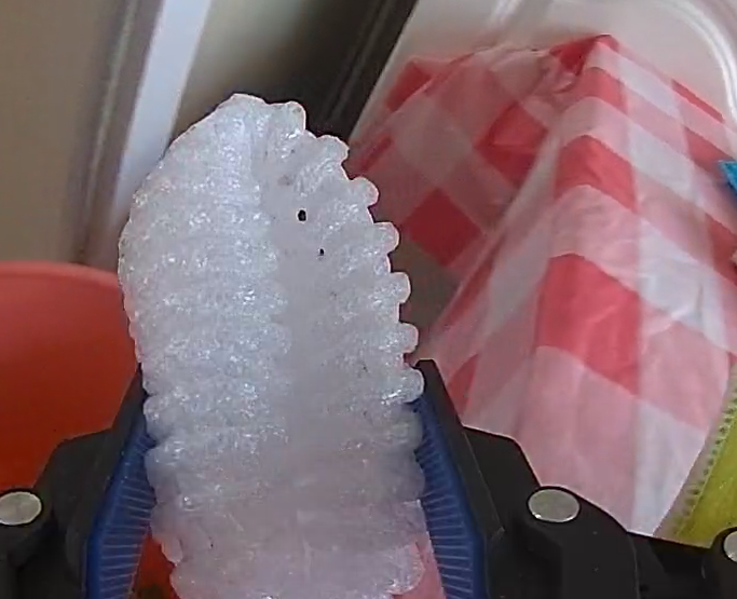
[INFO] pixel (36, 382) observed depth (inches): 10.7
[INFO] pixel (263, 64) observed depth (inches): 21.6
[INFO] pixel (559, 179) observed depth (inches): 13.0
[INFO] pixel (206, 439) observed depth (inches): 3.6
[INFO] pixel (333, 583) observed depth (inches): 3.7
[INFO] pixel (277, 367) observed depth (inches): 3.9
